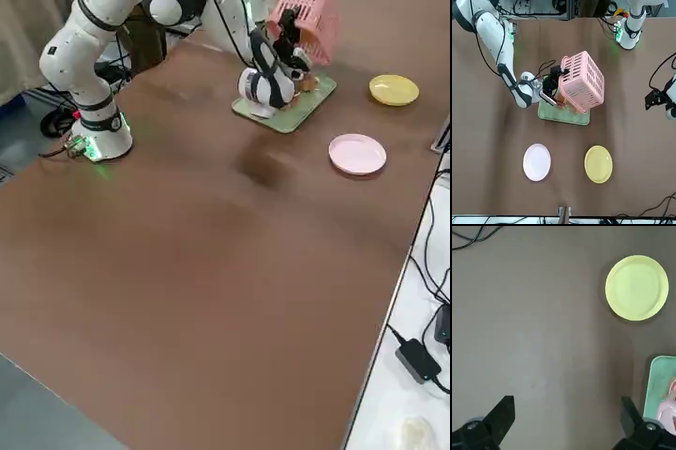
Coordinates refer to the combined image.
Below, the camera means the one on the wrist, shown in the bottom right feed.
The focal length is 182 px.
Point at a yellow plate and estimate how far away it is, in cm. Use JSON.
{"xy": [637, 287], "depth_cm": 53.8}
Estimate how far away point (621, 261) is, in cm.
51.6
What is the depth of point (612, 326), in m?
0.556
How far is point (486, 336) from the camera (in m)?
0.554
